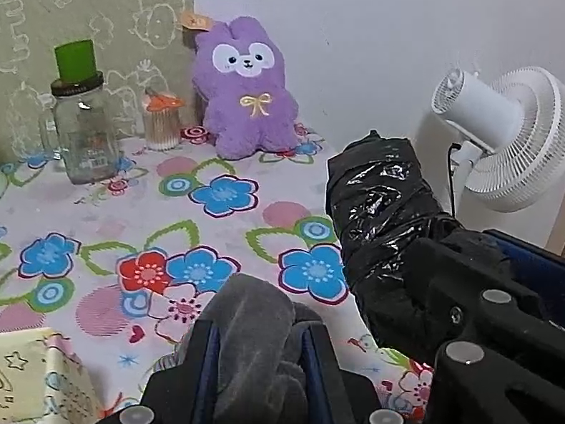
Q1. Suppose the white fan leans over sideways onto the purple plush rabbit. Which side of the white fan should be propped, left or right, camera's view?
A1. left

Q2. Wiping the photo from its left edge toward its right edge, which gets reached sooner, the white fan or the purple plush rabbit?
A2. the purple plush rabbit

